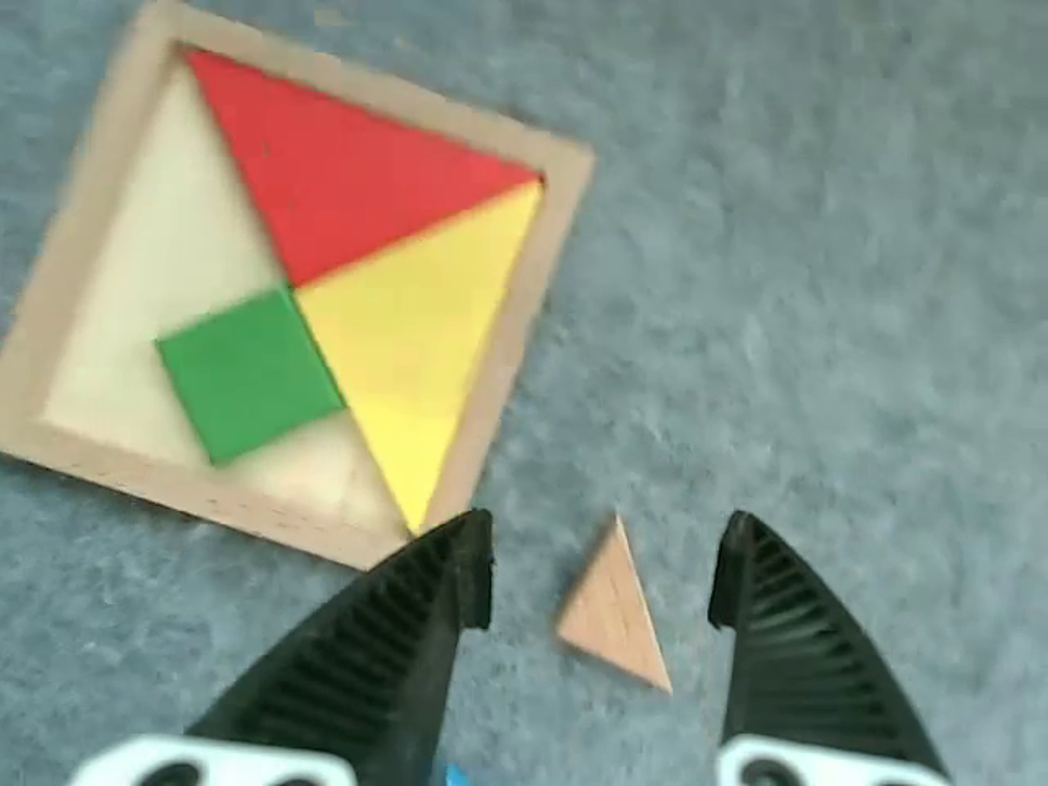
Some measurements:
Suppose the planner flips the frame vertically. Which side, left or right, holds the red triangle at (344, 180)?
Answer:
left
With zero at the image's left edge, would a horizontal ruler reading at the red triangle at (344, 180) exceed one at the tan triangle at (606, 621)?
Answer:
no
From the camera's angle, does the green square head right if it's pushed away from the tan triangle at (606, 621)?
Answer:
no
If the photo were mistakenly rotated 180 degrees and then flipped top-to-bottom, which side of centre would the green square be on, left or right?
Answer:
right
